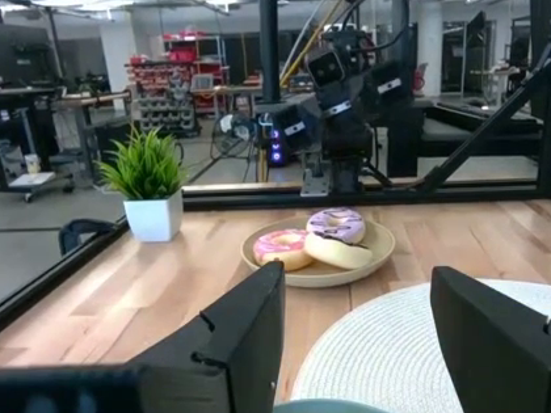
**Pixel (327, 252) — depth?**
About 0.460 meters

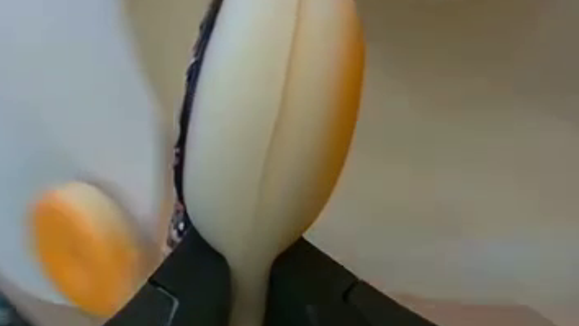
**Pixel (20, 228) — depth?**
About 0.371 meters

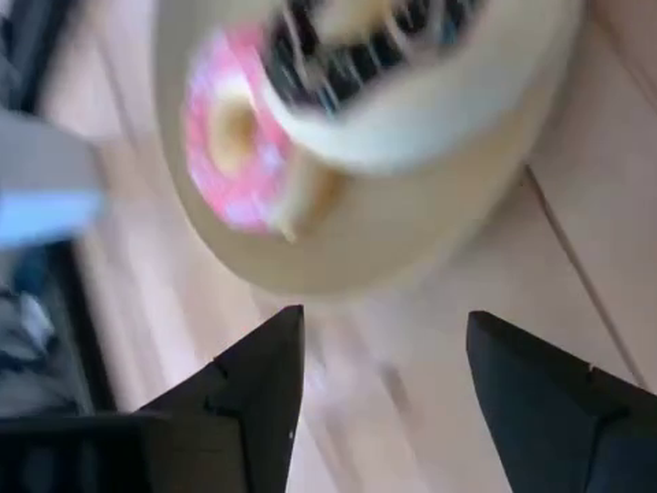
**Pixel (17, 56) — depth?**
About 0.383 meters

